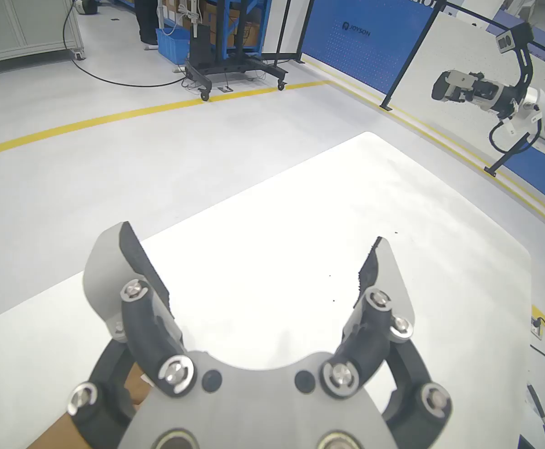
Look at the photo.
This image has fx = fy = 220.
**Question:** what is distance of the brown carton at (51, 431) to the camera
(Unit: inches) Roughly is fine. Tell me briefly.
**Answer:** The camera sees the brown carton at (51, 431) at a depth of 6 inches.

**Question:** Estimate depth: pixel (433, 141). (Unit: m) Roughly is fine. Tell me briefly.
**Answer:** Pixel (433, 141) sits 2.61 meters from the camera.

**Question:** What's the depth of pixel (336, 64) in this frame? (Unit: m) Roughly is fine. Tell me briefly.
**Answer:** The depth of pixel (336, 64) is 2.99 meters.

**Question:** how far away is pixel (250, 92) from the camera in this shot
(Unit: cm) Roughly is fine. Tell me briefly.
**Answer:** Seen from the camera, pixel (250, 92) lies at a depth of 219 centimeters.

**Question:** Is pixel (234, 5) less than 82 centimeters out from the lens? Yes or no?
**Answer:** no

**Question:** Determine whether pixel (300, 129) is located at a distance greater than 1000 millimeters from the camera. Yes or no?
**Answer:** yes

